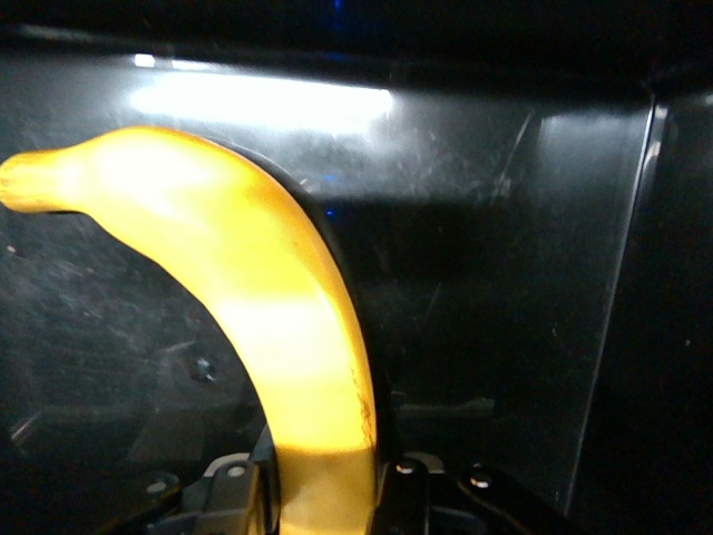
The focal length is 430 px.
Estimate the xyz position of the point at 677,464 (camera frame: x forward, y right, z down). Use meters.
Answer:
(0.138, 0.103, 0.062)

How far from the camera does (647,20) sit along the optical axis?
11.3 centimetres

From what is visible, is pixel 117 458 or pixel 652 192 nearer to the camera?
pixel 652 192

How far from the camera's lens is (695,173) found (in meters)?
0.13

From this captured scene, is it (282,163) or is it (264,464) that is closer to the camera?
(264,464)

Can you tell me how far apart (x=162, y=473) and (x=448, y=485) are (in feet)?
0.25

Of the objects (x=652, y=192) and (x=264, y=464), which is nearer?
(x=264, y=464)

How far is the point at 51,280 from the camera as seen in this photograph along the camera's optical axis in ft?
0.49

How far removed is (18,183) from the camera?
12.3 cm

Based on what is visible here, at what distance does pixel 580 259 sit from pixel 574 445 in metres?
0.08

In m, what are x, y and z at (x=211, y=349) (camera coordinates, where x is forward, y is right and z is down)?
(0.160, -0.055, 0.029)

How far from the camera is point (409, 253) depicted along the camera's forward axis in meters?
0.15

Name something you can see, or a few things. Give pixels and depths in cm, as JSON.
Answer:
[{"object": "glossy box wall", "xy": [558, 280], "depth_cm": 15.7}, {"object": "banana", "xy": [280, 312], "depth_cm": 11.7}]

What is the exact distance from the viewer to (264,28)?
0.13m

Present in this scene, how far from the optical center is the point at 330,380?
0.12 metres

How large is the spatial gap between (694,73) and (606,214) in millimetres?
48

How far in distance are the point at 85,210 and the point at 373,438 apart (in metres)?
0.10

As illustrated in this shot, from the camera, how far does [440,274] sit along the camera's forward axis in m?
0.16
